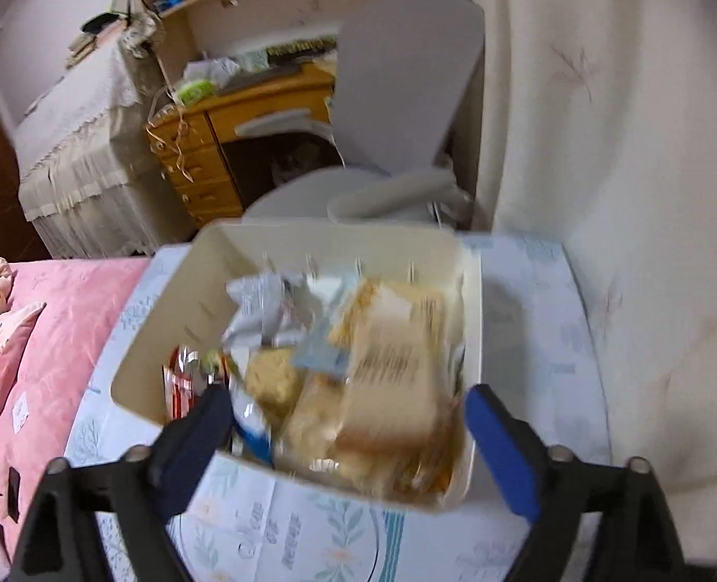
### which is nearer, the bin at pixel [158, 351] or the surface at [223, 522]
the surface at [223, 522]

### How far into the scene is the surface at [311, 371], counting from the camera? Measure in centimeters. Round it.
26 centimeters

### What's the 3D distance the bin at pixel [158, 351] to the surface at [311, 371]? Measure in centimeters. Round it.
17 centimeters

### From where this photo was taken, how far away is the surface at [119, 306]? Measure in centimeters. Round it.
59 centimeters

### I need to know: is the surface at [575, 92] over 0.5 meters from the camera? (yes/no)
no

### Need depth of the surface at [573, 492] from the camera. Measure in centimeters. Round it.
5 centimeters

